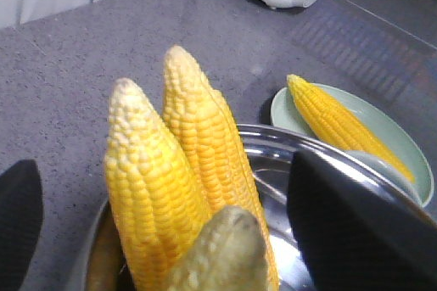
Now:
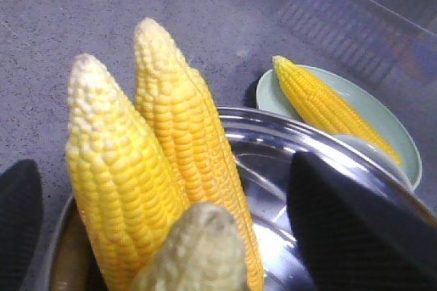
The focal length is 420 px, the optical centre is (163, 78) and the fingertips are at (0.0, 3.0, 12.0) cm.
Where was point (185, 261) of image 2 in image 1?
[216, 255]
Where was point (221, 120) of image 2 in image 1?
[240, 136]
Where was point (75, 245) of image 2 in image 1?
[108, 247]
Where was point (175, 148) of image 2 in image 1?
[198, 161]
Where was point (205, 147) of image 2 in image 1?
[226, 160]
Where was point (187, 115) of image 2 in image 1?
[210, 132]
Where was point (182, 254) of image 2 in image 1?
[213, 249]
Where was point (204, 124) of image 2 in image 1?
[225, 140]
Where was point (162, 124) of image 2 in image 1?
[187, 139]
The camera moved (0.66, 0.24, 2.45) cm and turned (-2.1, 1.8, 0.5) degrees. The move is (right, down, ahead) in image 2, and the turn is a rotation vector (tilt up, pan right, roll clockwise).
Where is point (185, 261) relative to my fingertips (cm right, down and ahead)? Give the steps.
Match in image 1: (216, 255)
Lens distortion: small
Without the rotation = (216, 255) rotated by (2.1, -1.8, -0.5) degrees = (203, 236)
Parallax in y = 236 - 261 = -25 px
Pixels from centre = 236 - 78 = 158 px
Depth = (focal length * move down - pixels from centre * move ahead) / parallax = (420 * 0.24 - 158 * 2.45) / (-25) = (100.8 - 387.1) / (-25) = -286.3 / (-25) = 11.5 cm
Right of the camera = (x - centre x) * depth / focal length = (185 - 163) * 11.5 / 420 = 0.6 cm
Down from the camera = (y - centre y) * depth / focal length = (261 - 78) * 11.5 / 420 = 5.0 cm
From the fingertips = (right, down, depth) - fingertips = (0.6, 5.0, 11.5) - (0.0, 3.0, 12.0) = (0.6, 2.0, -0.5) cm
If I closed now, would that point be between the fingertips? maybe
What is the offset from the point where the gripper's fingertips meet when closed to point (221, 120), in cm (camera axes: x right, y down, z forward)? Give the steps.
Match in image 1: (240, 136)
Lens distortion: small
Without the rotation = (240, 136) rotated by (2.1, -1.8, -0.5) degrees = (227, 120)
Parallax in x = 227 - 221 = 6 px, too small to triangulate
Depth: about 28.5 cm
Right of the camera = (x - centre x) * depth / focal length = (221 - 163) * 28.5 / 420 = 3.9 cm
Down from the camera = (y - centre y) * depth / focal length = (120 - 78) * 28.5 / 420 = 2.9 cm
From the fingertips = (right, down, depth) - fingertips = (3.9, 2.9, 28.5) - (0.0, 3.0, 12.0) = (3.9, -0.1, 16.5) cm
If I closed now, would that point be between the fingertips? no
